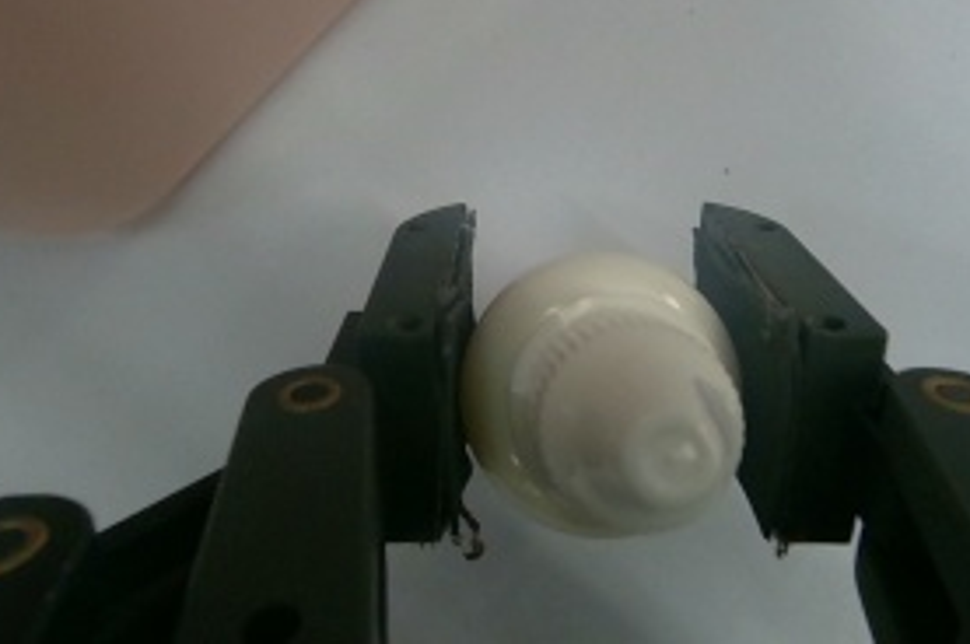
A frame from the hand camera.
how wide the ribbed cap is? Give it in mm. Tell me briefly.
Maybe 21 mm.
